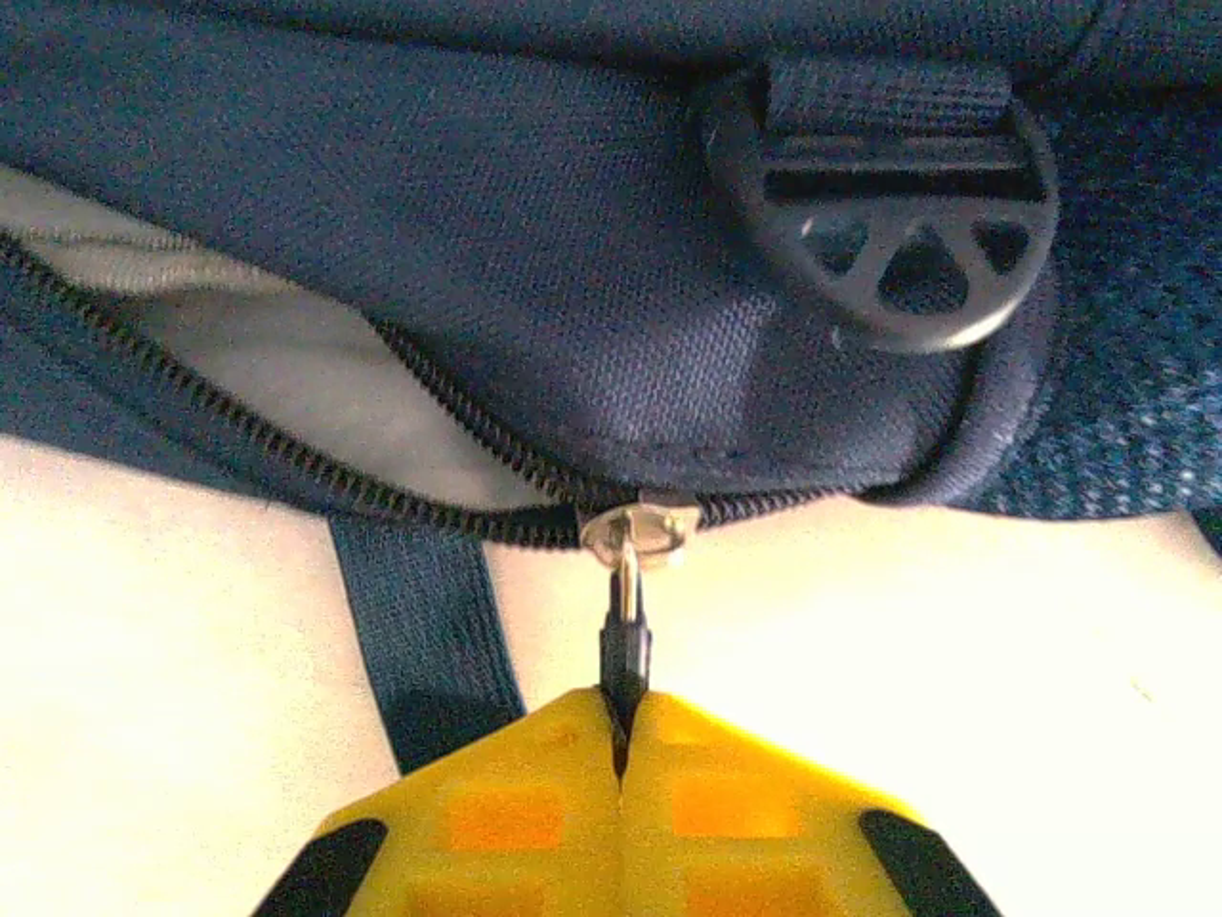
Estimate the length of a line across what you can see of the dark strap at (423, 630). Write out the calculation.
Physical size ≈ 2.4 cm
Edge pixels: (362, 647), (495, 611)
Apparent size = √((495 − 362)² + (647 − 611)²) = 138 px
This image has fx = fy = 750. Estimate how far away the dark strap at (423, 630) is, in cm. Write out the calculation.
Distance = focal length × physical size / apparent size = 750 × 2.4 / 138 = 13.0 cm
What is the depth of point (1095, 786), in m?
0.163
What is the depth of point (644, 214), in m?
0.079
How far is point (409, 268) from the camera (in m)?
0.076
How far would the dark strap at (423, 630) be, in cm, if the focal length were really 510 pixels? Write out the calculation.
Distance = focal length × physical size / apparent size = 510 × 2.4 / 138 = 8.9 cm
